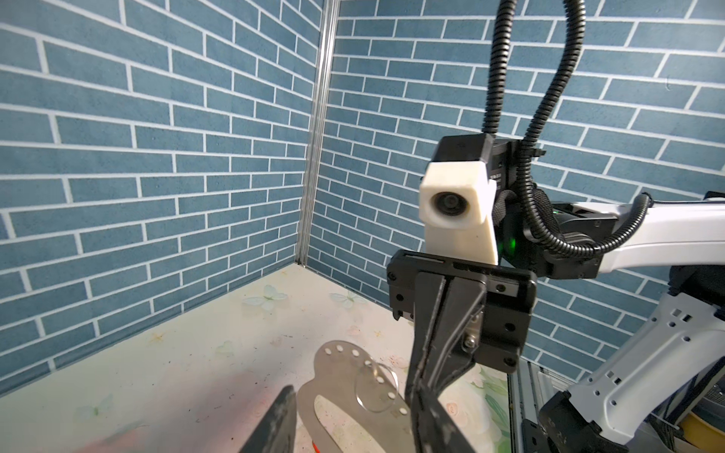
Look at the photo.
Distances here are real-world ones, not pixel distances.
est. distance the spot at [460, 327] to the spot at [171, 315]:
68.1 cm
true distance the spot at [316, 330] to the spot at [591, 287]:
64.9 cm
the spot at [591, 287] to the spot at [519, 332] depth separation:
41.6 cm
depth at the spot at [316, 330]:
63.5 cm
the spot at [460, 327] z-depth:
14.5 cm
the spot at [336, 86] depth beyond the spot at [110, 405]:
36.6 cm
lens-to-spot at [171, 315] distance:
60.4 cm
